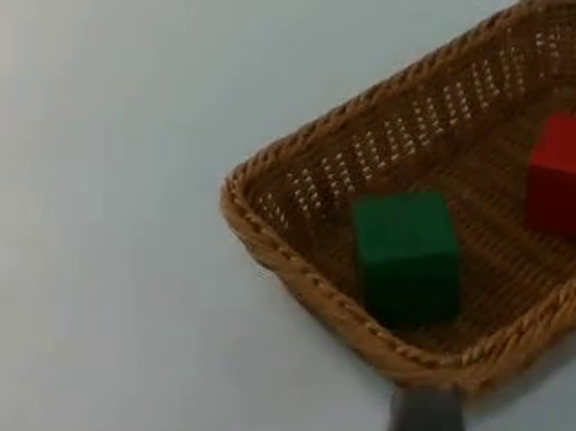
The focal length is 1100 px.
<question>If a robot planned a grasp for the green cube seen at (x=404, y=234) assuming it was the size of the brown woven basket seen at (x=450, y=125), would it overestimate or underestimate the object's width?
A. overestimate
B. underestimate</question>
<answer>A</answer>
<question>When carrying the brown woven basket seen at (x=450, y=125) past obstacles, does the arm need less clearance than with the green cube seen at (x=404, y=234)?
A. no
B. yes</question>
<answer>A</answer>
